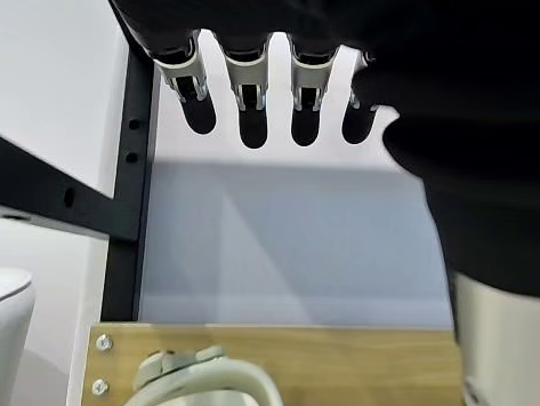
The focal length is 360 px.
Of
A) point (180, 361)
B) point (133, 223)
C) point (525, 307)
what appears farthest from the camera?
point (133, 223)

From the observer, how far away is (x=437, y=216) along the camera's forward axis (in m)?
0.069

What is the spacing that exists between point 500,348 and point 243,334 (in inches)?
8.89

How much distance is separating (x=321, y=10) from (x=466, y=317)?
6.6cm

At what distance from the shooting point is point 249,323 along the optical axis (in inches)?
13.34

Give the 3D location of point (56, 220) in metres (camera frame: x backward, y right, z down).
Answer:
(-0.188, -0.113, 0.009)

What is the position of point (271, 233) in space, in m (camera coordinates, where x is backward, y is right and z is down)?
(-0.356, 0.001, 0.031)

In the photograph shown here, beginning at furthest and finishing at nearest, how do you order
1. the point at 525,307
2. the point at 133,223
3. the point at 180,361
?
the point at 133,223 → the point at 180,361 → the point at 525,307

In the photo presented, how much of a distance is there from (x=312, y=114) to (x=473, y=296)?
137 millimetres

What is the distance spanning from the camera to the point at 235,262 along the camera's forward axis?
0.351m

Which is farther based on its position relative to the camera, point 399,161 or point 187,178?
point 187,178

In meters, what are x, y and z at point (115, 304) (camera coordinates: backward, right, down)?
(-0.320, -0.139, 0.092)

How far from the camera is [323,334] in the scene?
273 millimetres

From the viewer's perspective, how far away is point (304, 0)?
0.064 m

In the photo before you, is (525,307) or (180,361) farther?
(180,361)

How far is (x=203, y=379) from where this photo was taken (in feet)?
0.608

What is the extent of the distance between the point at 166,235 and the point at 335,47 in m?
0.269

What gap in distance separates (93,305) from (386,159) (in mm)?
323

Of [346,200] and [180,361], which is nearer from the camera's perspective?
[180,361]

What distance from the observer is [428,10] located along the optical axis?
0.052 m

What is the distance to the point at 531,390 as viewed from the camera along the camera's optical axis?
0.070 metres

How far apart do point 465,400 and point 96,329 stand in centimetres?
28.8

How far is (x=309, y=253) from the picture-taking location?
356mm
